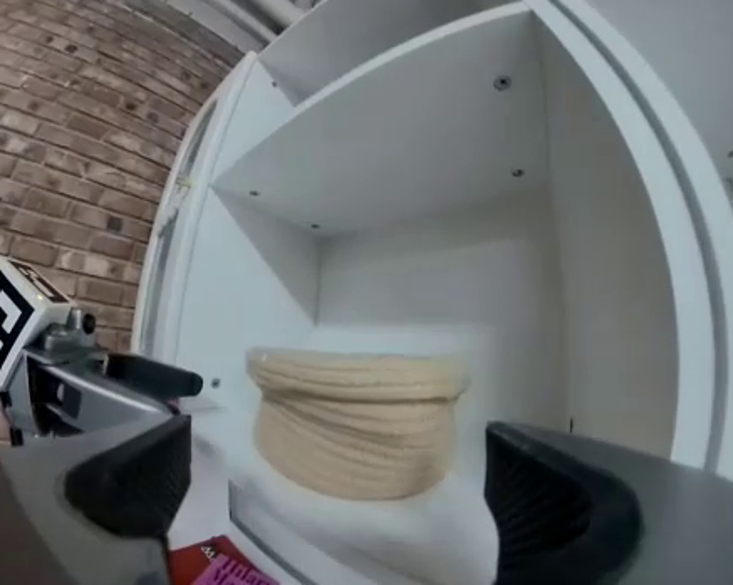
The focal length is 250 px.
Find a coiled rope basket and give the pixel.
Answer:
(359, 419)

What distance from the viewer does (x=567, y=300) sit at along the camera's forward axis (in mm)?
241

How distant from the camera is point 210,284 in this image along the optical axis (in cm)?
29.4

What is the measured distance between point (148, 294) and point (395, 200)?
0.460 m

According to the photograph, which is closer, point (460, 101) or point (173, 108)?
point (460, 101)

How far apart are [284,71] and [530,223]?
524 mm

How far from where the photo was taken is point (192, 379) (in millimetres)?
208

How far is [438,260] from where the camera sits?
1.179 feet

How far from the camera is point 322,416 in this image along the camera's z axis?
14.5 centimetres

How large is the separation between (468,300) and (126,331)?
2.421ft

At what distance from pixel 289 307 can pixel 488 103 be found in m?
0.377

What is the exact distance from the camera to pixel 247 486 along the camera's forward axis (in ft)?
0.451

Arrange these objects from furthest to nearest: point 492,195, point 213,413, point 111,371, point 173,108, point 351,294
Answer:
point 173,108, point 351,294, point 492,195, point 213,413, point 111,371

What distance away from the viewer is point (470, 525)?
4.99 inches

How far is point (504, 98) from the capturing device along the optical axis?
175 millimetres

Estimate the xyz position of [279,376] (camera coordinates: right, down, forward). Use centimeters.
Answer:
(-6.0, 5.8, 16.4)

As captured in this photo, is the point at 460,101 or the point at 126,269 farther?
the point at 126,269

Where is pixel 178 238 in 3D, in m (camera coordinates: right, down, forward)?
(-0.240, -0.072, 0.274)
